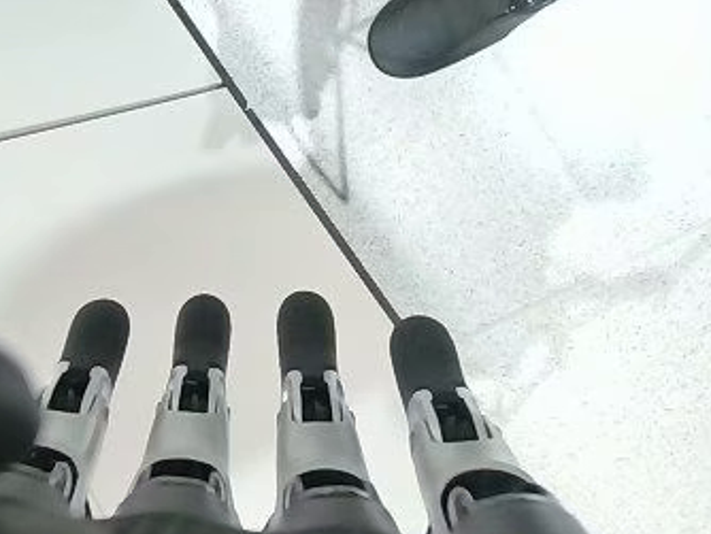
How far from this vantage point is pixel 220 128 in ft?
1.304

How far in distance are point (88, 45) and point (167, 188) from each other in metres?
0.085

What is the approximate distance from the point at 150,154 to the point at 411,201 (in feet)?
0.855

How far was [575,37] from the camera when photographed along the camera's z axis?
1.603 feet

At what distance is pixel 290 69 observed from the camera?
1.670ft

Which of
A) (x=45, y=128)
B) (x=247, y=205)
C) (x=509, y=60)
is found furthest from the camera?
(x=509, y=60)

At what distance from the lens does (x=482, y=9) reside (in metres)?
0.460

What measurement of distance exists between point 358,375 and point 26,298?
242mm

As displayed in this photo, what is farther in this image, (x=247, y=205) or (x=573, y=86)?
(x=573, y=86)

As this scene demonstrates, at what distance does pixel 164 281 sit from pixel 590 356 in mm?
379

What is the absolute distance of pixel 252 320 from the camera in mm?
313

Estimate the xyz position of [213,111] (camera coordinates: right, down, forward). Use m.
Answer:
(-0.089, -0.099, 0.403)

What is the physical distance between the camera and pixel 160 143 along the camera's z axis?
1.057ft

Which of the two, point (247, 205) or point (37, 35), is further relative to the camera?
point (247, 205)

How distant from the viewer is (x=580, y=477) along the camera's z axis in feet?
1.842

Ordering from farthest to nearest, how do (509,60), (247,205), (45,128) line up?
(509,60)
(247,205)
(45,128)

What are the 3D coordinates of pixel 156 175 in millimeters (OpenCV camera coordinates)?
(-96, -46, 301)

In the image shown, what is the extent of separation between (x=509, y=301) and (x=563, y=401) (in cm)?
9.3

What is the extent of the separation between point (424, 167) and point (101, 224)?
0.317 metres

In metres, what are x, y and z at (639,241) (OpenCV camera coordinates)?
(0.195, -0.016, 0.515)

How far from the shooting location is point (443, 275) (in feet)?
1.761

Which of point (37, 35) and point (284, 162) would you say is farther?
point (284, 162)

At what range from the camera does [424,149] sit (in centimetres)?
51.5
